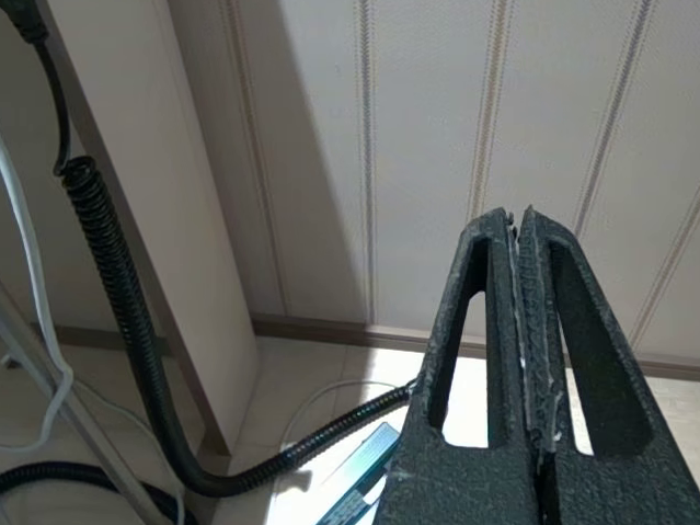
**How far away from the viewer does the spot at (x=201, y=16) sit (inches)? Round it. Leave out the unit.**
27

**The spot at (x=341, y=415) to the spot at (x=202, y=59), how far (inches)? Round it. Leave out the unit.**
20

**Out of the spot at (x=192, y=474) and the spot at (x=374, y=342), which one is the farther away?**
spot at (x=374, y=342)

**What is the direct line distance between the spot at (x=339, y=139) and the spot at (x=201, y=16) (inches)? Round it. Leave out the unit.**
7

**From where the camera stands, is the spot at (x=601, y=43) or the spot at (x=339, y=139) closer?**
spot at (x=601, y=43)

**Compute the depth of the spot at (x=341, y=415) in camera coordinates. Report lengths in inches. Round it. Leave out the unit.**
39

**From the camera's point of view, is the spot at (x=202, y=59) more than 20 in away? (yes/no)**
Yes.

